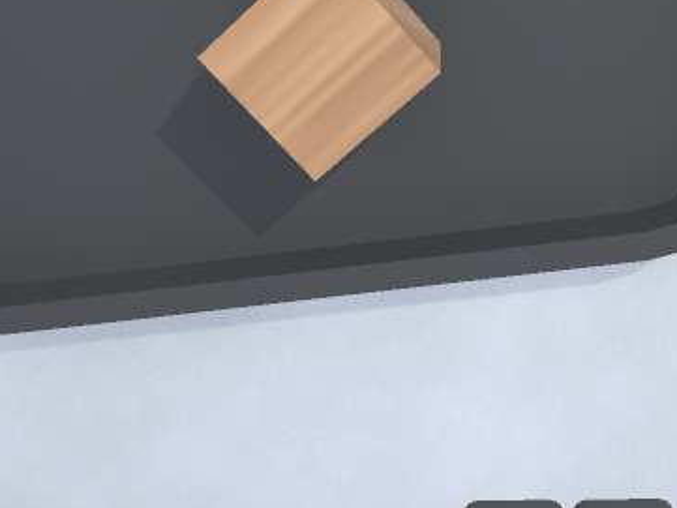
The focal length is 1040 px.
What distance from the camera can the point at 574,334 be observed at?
0.194 m

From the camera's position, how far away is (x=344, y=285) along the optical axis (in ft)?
0.587

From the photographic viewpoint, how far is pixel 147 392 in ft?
0.677

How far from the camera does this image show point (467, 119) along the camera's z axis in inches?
7.00

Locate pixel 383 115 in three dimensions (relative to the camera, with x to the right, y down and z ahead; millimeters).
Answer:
(7, -20, 153)

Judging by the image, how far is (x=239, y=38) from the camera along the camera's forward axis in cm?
15.1

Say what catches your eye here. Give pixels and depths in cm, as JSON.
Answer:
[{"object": "block", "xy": [325, 55], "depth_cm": 15.0}]

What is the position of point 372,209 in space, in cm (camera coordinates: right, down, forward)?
(0.6, -0.8, 18.5)

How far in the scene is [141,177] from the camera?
187mm

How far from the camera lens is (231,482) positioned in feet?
0.696

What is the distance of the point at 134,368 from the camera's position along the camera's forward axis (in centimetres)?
20.5
